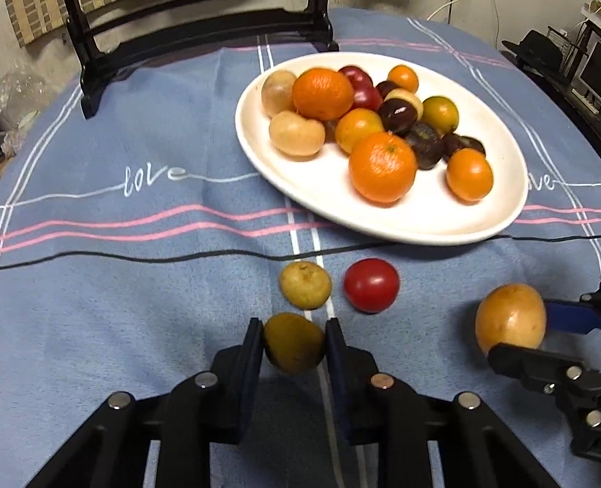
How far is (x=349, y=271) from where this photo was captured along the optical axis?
158 mm

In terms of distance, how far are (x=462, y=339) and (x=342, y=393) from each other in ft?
0.393

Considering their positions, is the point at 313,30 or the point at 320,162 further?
the point at 313,30

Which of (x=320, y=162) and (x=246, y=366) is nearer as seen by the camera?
(x=246, y=366)

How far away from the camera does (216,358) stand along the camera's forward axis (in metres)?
0.093

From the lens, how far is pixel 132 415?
0.190 ft

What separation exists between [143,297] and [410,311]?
16.6cm

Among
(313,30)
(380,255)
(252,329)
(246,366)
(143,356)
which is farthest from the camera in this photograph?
(313,30)

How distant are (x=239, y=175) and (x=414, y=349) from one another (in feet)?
0.573

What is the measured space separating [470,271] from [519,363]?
0.293ft

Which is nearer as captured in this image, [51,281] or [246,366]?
[246,366]

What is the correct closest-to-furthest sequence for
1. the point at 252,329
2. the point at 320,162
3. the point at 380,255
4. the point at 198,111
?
the point at 252,329 → the point at 380,255 → the point at 320,162 → the point at 198,111

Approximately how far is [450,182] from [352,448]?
0.190 m

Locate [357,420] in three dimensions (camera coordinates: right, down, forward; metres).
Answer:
(0.016, 0.048, 0.067)

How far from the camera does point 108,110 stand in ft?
0.923

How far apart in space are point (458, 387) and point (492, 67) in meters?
0.504

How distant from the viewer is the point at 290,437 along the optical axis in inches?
4.98

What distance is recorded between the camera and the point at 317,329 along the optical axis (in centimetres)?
11.6

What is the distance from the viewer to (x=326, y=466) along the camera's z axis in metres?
0.118

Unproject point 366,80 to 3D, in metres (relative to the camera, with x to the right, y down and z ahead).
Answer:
(0.063, -0.154, 0.237)

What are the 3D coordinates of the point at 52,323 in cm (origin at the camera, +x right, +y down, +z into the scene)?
(-17.7, 5.6, 14.5)

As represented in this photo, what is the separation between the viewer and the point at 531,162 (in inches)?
9.41

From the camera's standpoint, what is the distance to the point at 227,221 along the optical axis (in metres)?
0.190
